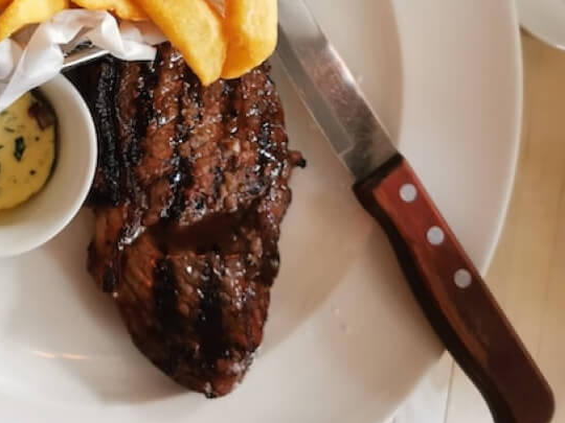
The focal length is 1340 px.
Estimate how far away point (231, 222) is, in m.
0.494
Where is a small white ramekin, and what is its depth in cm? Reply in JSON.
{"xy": [14, 219], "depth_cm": 47.8}
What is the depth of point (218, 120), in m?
0.491
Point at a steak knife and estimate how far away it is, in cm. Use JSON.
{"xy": [415, 229], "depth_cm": 50.1}
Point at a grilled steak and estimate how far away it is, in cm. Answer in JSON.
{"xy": [187, 210], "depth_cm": 48.7}
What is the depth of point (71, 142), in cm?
47.6
